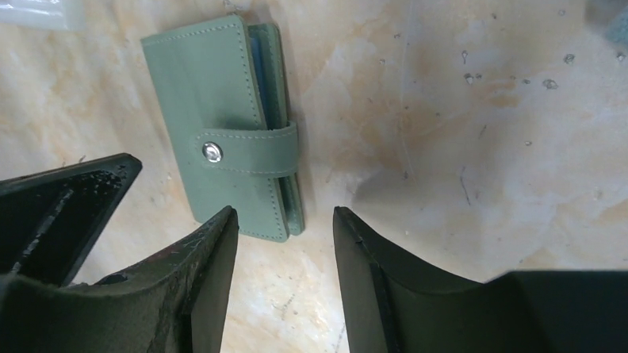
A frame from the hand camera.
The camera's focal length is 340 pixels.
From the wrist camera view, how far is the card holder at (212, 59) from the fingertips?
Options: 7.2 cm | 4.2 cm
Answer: 7.2 cm
